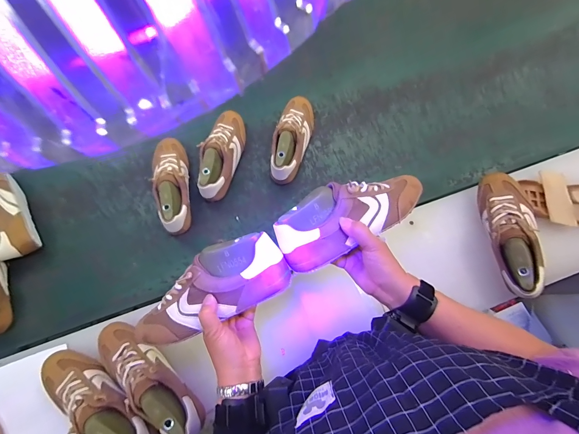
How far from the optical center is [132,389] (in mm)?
495

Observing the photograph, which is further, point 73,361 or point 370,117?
point 370,117

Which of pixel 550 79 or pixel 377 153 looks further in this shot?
pixel 550 79

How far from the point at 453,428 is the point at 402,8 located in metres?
1.19

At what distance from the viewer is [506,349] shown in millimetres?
345

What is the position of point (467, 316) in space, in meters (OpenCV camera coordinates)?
(0.228, 0.127, 0.375)

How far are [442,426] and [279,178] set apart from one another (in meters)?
0.58

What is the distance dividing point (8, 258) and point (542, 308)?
1349 millimetres

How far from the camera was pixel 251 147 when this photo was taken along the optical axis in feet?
2.63

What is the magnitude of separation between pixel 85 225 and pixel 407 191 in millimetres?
759

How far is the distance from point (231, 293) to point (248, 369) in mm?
98

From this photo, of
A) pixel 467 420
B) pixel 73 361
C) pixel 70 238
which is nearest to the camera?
pixel 467 420

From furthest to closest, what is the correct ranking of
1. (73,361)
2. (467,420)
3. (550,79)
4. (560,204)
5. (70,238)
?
(550,79)
(70,238)
(560,204)
(73,361)
(467,420)

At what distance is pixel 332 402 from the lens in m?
0.26

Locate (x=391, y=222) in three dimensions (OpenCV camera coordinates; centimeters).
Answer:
(15.2, 0.8, 43.4)

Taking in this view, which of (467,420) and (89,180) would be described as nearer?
(467,420)

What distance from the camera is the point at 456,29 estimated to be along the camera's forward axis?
3.087 ft

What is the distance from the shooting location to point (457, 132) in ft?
2.59

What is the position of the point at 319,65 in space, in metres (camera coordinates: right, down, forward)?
(0.089, -0.442, 0.858)

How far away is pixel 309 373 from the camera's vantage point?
0.37 m

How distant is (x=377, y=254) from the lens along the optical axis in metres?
0.39

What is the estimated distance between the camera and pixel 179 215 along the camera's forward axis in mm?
660

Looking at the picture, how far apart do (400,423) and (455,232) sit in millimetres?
540
